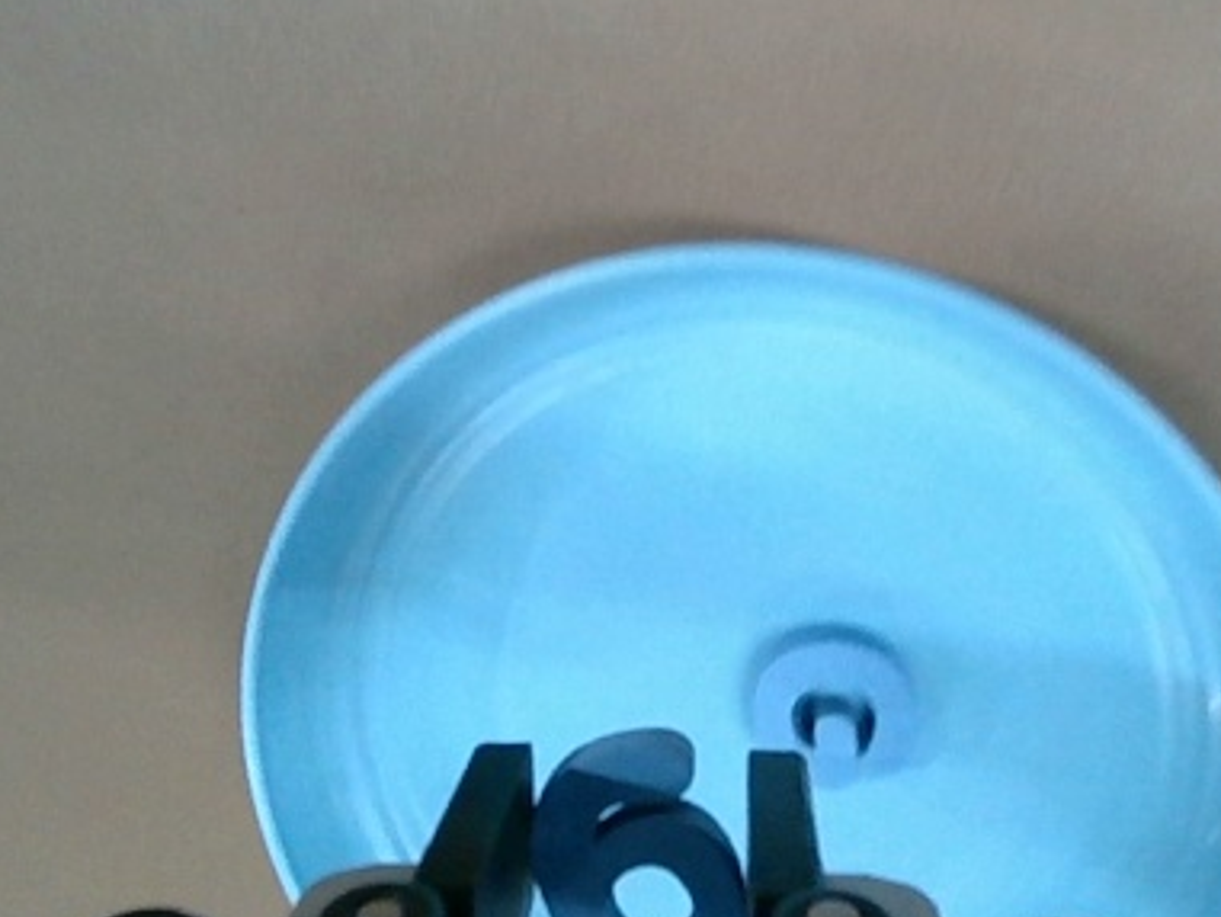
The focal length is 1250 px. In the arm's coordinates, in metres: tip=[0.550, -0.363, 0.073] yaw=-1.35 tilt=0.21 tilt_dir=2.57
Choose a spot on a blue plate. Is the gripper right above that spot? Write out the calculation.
Blue plate: pixel (674, 469)
Going straight down, the gripper lands at: (636, 855)
Gap right in the picture ≈ -0.006 m, ignoring height (the point only appears right of the landing spot because of the viewpoint)
Gap up in the picture ≈ 0.034 m
Picture right, in the arm's axes = (cos(yaw), sin(yaw)) = (cos(-1.35), sin(-1.35)) = (0.219, -0.976)
Picture up, in the arm's axes = (-sin(yaw), cos(yaw)) = (0.976, 0.219)
Move = gap right × picture right + gap up × picture up = -0.006 × (0.219, -0.976) + 0.034 × (0.976, 0.219) = (0.032, 0.013) m
Target = tip + move = (0.550, -0.363) + (0.032, 0.013) = (0.582, -0.350) m
Distance to move = √(0.032² + 0.013²) = 0.035 m
Lined up (within 0.02 m)? 0.035 ≥ 0.02, so no
